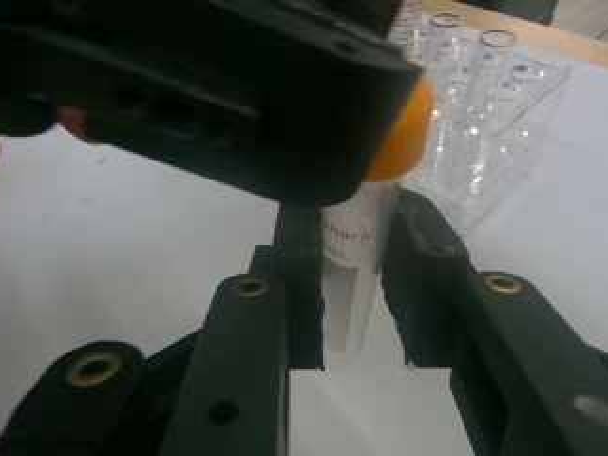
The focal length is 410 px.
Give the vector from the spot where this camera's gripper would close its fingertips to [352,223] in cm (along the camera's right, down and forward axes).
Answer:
(-0.4, -0.7, -2.8)

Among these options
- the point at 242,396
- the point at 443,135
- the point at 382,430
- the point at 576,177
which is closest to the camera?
the point at 242,396

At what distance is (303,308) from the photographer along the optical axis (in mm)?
79

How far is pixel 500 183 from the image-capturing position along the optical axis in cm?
25.4

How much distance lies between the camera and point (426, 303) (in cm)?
7.8

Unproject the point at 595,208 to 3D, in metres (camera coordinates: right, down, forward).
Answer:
(0.176, -0.012, 0.240)

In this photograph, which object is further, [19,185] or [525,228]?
[19,185]

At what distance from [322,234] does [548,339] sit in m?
0.045

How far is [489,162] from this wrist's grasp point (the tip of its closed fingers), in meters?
0.131

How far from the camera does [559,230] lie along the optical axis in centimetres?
23.1

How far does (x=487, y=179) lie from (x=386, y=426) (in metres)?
0.133

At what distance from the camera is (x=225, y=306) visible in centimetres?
6.9

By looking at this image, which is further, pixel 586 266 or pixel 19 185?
pixel 19 185

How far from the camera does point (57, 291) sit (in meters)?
0.233

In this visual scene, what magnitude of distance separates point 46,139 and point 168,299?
0.666ft

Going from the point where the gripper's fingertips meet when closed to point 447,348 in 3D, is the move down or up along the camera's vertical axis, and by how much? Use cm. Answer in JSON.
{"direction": "down", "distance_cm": 1.8}

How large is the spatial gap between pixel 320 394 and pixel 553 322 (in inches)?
5.41

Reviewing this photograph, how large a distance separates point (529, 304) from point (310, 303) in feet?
0.125

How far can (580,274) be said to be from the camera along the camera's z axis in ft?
0.692

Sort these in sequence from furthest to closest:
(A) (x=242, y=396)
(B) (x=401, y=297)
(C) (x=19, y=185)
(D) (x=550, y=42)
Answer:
1. (D) (x=550, y=42)
2. (C) (x=19, y=185)
3. (B) (x=401, y=297)
4. (A) (x=242, y=396)

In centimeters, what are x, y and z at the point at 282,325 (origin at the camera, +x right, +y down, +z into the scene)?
(-0.3, 1.5, 6.5)

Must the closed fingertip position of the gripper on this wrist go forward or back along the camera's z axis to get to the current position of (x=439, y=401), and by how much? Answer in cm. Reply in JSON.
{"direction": "forward", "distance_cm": 6.3}

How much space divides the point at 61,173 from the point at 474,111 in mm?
278

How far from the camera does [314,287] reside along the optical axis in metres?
0.078

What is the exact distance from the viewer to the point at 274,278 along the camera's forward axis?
76 millimetres

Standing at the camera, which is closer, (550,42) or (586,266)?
(586,266)

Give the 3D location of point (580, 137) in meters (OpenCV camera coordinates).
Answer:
(0.198, -0.065, 0.285)
